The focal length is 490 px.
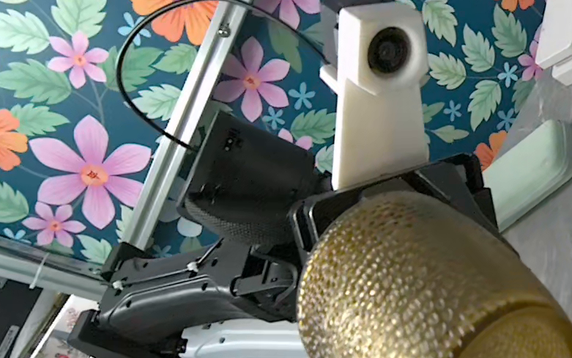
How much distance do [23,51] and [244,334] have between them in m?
0.476

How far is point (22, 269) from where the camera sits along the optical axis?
80.7 cm

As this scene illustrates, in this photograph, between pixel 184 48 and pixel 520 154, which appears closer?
pixel 520 154

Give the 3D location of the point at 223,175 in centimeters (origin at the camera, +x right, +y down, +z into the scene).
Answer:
(-2.8, -0.2, 29.7)

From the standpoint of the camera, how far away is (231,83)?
0.738m

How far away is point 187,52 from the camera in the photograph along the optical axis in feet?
2.387

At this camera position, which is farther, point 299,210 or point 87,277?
point 87,277

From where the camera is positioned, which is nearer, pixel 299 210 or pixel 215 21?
pixel 299 210

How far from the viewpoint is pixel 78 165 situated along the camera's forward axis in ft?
2.582

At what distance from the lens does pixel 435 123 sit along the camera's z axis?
745 mm

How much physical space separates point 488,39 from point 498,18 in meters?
0.031

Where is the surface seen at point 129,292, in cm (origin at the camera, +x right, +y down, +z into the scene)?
(-12.0, 9.1, 49.1)

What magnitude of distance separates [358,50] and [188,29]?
54.0 cm

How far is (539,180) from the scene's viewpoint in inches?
19.23

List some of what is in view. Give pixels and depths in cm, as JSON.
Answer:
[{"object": "amber-olive tumbler", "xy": [424, 341], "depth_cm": 11.2}]

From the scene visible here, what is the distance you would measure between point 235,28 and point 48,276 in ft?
1.338

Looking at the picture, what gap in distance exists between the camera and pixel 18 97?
2.491 feet

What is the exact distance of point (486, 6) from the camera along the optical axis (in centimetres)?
67.8
